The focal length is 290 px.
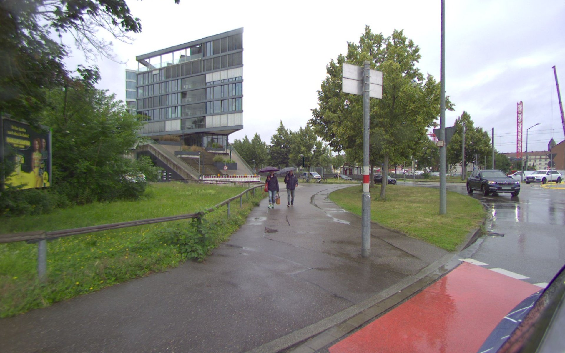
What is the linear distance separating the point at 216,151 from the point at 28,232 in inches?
2019

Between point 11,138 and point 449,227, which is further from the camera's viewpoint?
point 11,138

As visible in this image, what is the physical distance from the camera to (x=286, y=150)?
66740mm

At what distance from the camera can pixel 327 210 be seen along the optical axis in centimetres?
1176

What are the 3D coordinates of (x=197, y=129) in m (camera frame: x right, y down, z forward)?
(-17.41, -8.98, 62.53)

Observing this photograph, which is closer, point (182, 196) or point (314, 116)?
point (182, 196)

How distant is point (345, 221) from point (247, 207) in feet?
13.2

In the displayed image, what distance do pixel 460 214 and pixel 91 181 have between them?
1619 cm

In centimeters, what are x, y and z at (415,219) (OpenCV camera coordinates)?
(435, 143, 929)

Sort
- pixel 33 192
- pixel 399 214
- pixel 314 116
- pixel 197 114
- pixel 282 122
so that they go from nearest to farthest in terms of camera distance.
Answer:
pixel 399 214 → pixel 33 192 → pixel 314 116 → pixel 197 114 → pixel 282 122

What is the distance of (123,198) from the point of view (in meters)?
16.4

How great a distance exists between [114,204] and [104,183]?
1968mm

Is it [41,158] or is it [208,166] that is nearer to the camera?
[41,158]

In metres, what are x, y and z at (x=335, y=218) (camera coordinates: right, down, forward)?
(1.86, 1.44, 9.68)

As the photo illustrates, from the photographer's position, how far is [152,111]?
227 feet

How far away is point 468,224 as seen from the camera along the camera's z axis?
8013mm

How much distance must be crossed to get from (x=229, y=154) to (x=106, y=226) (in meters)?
52.8

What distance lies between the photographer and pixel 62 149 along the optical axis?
15.3 m

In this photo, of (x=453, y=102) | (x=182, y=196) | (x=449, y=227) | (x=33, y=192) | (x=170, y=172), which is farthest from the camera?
(x=170, y=172)

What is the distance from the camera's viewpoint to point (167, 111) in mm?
67327

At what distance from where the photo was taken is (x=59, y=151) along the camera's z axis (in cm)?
1413

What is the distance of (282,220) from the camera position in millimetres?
9194

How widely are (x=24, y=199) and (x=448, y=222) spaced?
50.3 feet
